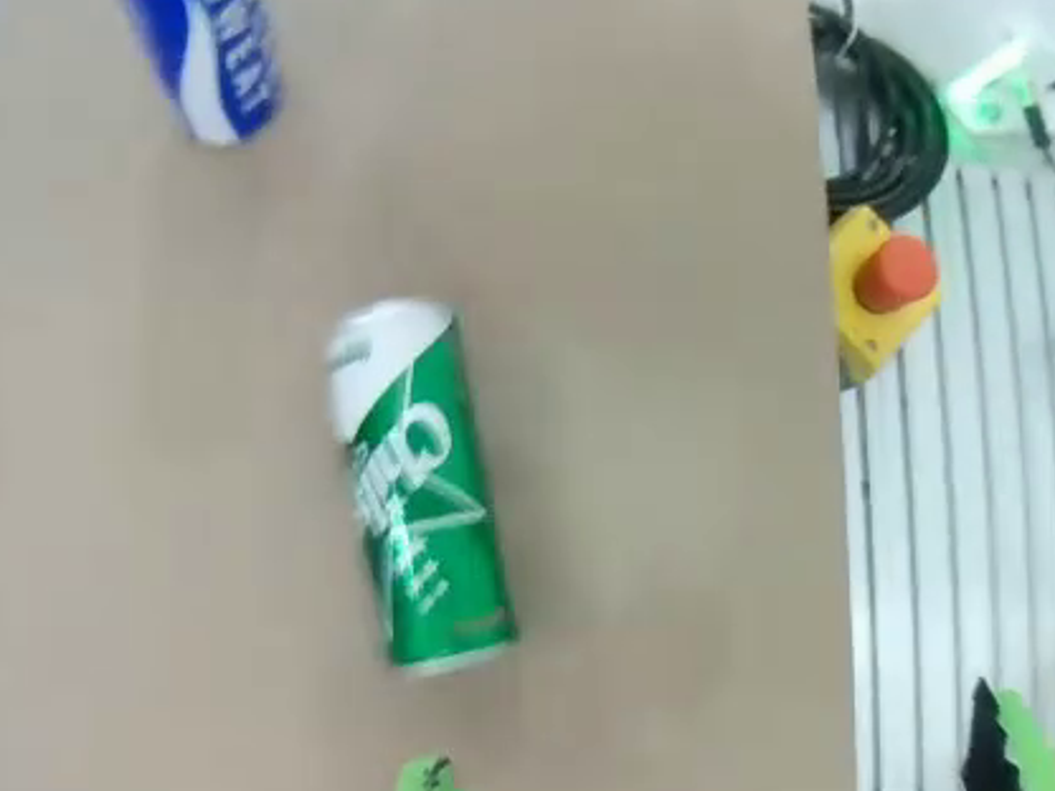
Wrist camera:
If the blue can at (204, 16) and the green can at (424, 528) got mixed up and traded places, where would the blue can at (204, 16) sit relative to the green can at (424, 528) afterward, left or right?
Right
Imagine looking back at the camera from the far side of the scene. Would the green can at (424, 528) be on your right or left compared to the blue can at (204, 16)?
Left
